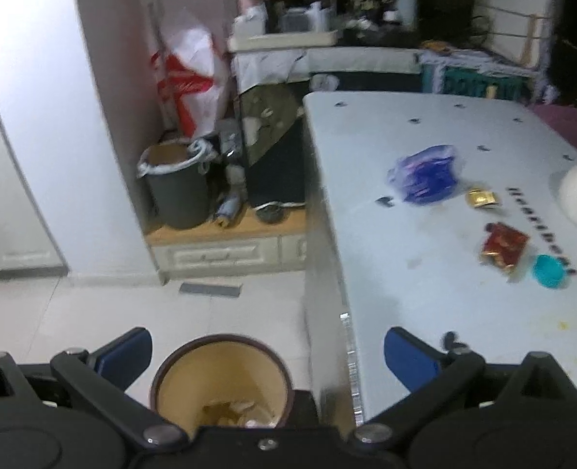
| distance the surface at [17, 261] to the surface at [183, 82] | 114.9 centimetres. |
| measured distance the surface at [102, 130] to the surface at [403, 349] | 113.1 centimetres. |
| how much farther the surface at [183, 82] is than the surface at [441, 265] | 73.3 centimetres. |
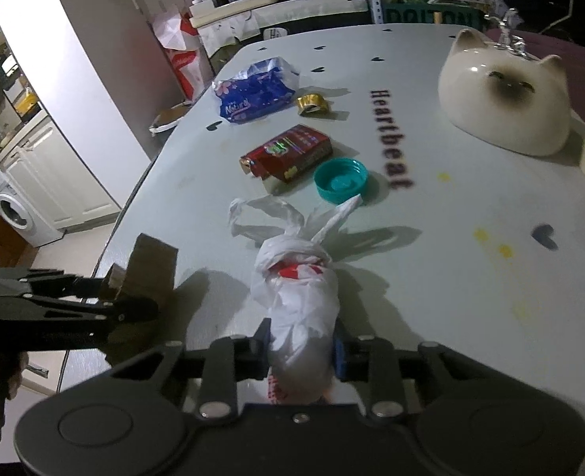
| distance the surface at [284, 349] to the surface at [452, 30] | 86.7 centimetres. |
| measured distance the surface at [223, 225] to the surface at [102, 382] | 23.4 centimetres. |
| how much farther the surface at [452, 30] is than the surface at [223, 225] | 27.2 centimetres. |
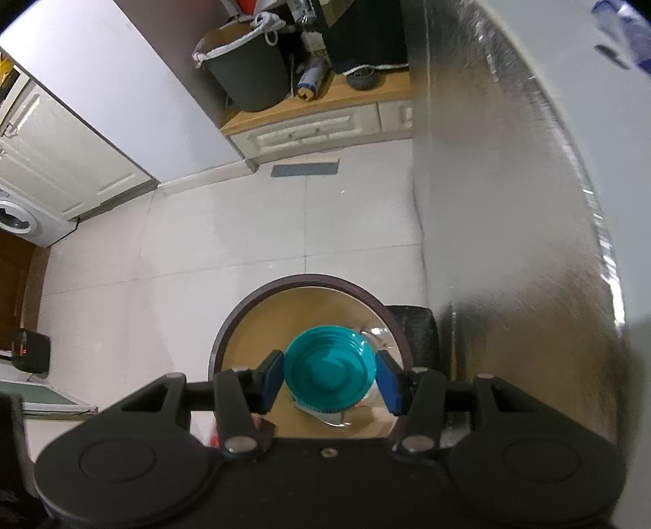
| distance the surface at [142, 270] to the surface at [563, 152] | 136.2 centimetres. |
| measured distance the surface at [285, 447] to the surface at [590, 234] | 11.7 centimetres. |
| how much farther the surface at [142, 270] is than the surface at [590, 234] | 103.0 centimetres. |
